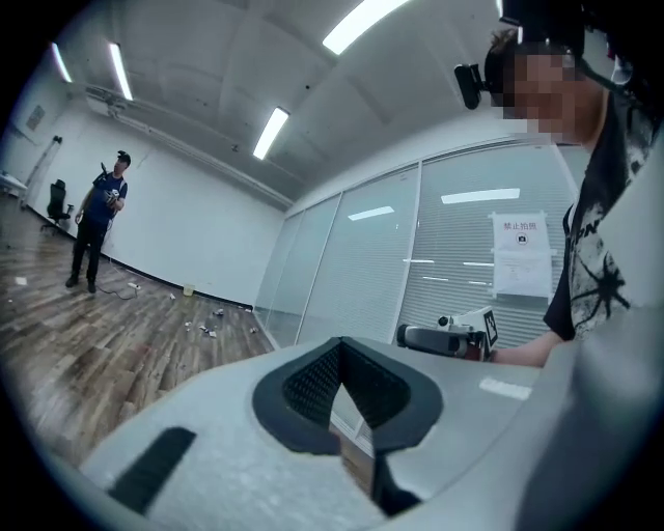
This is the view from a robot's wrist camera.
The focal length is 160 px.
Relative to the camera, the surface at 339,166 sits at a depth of 95.8 inches.
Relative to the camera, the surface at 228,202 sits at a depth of 119.0 inches.
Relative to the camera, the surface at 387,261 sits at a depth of 47.1 inches.
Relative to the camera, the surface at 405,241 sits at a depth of 44.9 inches.
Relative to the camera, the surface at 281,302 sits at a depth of 92.4 inches.
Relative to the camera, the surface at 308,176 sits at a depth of 138.7 inches.
